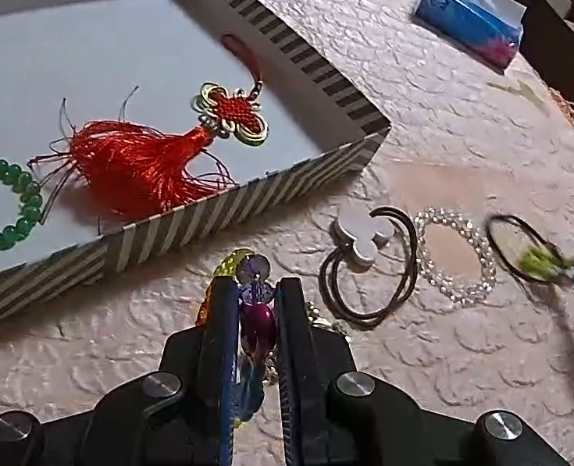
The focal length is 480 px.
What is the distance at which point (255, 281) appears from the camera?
0.13 m

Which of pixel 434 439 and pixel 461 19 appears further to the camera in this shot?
pixel 461 19

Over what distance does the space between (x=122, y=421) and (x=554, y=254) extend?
13.19 inches

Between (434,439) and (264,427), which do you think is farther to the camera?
(264,427)

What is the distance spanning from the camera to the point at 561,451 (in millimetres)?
213

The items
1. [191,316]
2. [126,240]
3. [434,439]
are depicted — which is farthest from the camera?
[191,316]

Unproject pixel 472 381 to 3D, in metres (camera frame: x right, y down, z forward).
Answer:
(0.095, 0.077, 0.224)

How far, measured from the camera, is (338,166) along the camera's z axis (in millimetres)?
256

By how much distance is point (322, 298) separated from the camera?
225mm

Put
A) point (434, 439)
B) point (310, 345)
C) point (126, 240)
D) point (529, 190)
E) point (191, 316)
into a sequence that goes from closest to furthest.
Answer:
point (434, 439), point (310, 345), point (126, 240), point (191, 316), point (529, 190)

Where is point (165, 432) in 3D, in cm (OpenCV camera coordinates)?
(-1.9, 3.3, 7.1)

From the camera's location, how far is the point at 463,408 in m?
0.21

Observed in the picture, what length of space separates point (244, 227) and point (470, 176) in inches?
7.53

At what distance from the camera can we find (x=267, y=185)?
213 millimetres

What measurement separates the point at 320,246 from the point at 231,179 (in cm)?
5.7

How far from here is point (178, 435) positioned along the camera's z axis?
7.1 centimetres

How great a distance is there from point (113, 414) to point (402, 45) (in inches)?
17.74

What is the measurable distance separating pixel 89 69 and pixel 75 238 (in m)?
0.12

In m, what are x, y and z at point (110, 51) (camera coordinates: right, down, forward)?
(-0.112, -0.114, 0.275)

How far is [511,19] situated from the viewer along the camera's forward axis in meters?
0.48

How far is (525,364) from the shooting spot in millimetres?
243

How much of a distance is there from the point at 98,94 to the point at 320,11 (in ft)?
0.86
